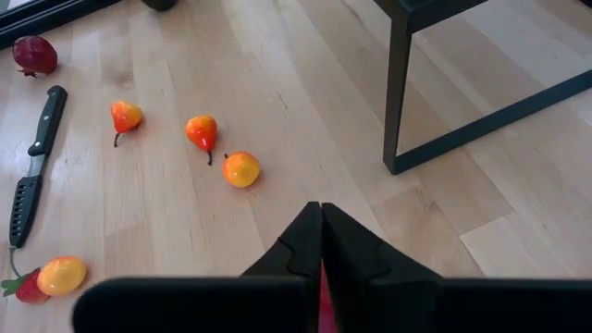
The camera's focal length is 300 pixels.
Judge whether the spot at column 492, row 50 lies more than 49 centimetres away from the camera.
no
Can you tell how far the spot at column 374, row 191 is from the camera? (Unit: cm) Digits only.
25.1
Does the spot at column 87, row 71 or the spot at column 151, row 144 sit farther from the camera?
spot at column 87, row 71
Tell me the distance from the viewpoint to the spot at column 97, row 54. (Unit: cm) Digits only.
42.9
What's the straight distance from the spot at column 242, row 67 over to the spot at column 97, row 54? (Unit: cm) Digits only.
23.9
